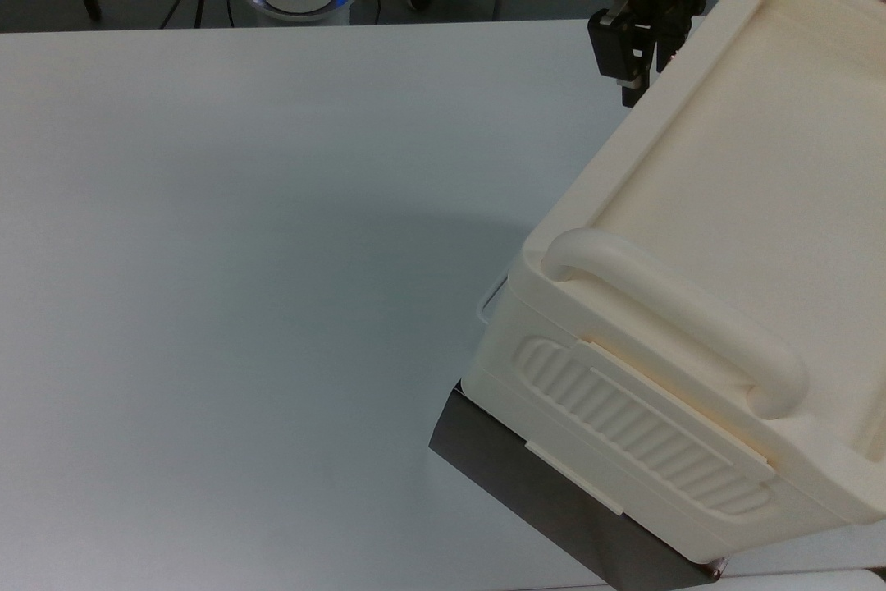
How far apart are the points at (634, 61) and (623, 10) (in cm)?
4.4
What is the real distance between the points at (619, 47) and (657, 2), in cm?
4.5
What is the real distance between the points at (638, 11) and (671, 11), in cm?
6.2
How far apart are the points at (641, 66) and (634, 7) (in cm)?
5.0
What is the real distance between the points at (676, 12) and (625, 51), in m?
0.08
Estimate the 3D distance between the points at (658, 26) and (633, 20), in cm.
1.9
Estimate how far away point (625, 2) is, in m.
0.54
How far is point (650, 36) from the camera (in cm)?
56.2
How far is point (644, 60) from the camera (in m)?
0.58
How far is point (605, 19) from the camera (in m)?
0.54
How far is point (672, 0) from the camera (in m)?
0.57
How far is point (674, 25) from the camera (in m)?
0.60
